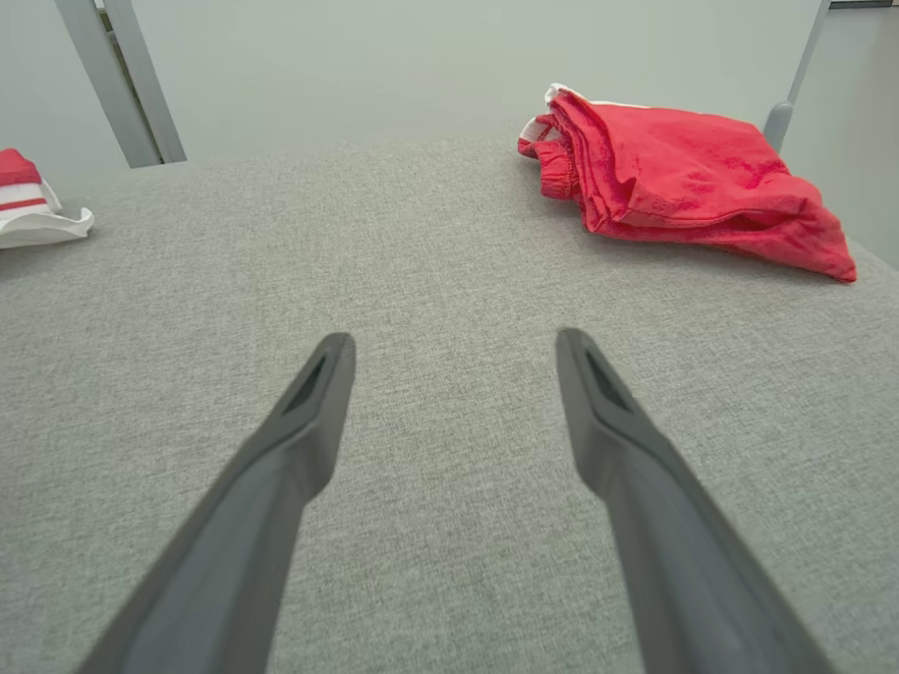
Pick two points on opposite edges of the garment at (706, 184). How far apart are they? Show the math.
Real span ≈ 17.8 cm
Endpoints: (518, 147), (824, 208)
Span in pixels = √((824 - 518)² + (208 - 147)²) = 312 px
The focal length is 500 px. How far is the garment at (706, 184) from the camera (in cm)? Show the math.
Depth = focal length · real span / span in pixels = 500 · 17.8 / 312 = 28.5 cm
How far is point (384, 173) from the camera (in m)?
0.35
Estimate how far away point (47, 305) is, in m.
0.25
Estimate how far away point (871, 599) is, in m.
0.15
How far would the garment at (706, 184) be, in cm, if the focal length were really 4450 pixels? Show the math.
Depth = focal length · real span / span in pixels = 4450 · 17.8 / 312 = 253.9 cm
